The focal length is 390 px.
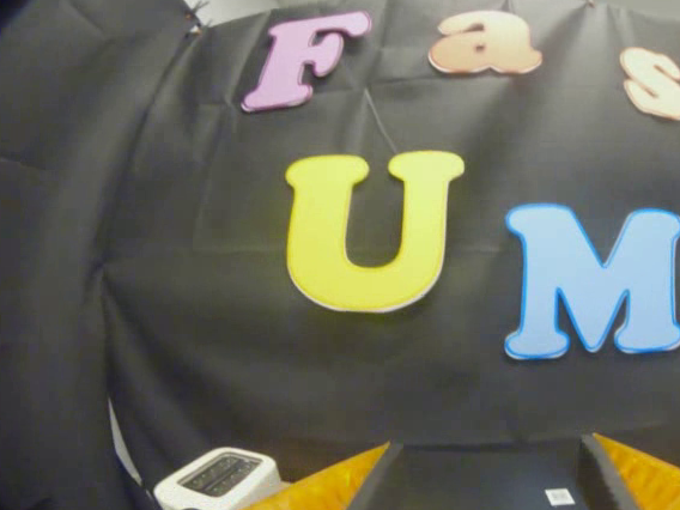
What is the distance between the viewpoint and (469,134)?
685 millimetres

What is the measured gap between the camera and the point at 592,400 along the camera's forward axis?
533 mm

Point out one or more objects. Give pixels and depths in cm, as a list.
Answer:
- white toaster (216, 480): 48.8 cm

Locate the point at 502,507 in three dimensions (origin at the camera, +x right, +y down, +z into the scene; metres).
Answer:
(0.156, 0.334, 0.324)

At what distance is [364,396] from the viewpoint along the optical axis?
0.665m

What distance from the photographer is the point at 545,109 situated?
2.085 ft

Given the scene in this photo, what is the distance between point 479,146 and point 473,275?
0.286 m

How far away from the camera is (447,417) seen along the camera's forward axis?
0.618m

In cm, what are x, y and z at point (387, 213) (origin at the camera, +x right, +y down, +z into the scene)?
(8.6, -8.7, 71.1)

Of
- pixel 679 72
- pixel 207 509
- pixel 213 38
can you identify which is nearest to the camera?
pixel 207 509

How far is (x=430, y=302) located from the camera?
650 millimetres

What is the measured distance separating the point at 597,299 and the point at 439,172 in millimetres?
398

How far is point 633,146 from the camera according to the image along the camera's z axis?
0.566m

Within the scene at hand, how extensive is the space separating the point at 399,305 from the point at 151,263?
58.2cm

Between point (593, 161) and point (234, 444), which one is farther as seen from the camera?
point (234, 444)

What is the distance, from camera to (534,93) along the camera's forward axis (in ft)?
2.132

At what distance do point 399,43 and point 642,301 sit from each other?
0.834 meters

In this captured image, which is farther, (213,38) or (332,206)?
(213,38)
